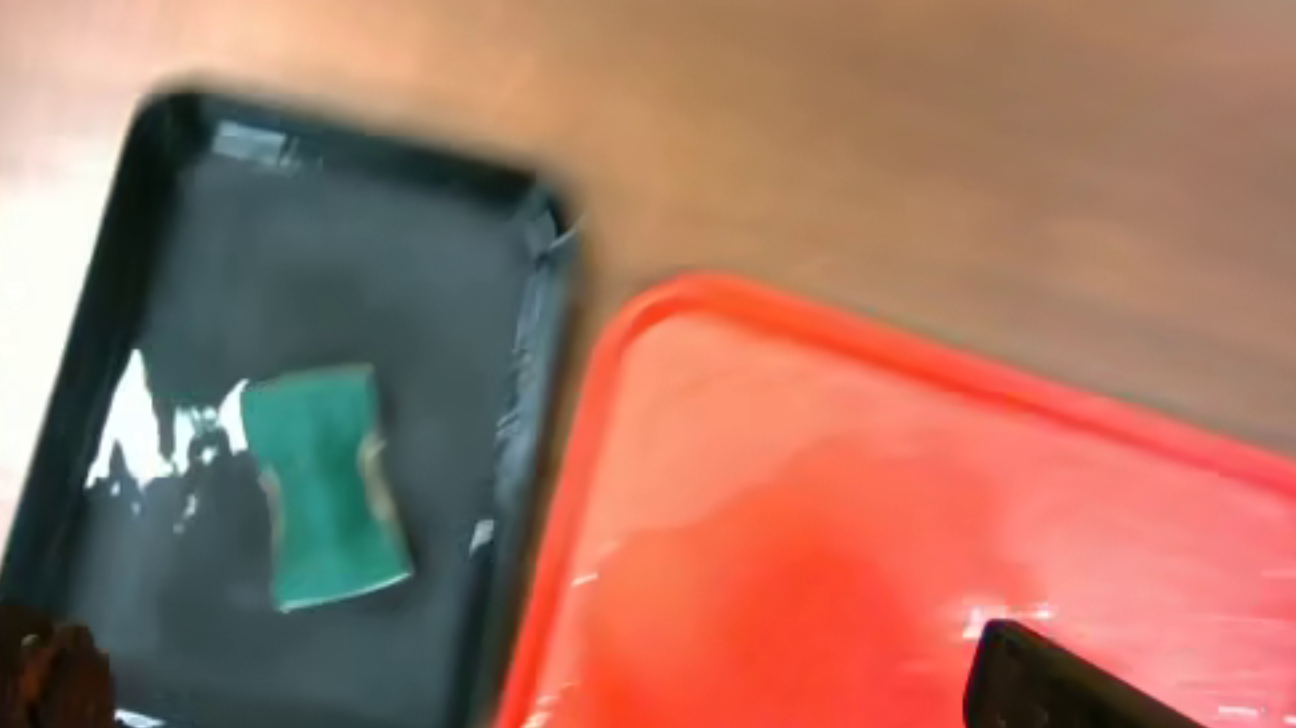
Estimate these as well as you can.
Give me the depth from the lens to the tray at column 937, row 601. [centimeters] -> Roughly 40.5 cm from the viewpoint.
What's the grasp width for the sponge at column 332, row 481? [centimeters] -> Approximately 4.8 cm.
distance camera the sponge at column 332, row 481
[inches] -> Close to 14.0 in.
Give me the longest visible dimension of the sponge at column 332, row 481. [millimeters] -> About 96 mm, I think.
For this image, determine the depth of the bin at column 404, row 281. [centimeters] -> The depth is 38.8 cm.
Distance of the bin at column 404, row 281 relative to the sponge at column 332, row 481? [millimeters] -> Close to 94 mm.
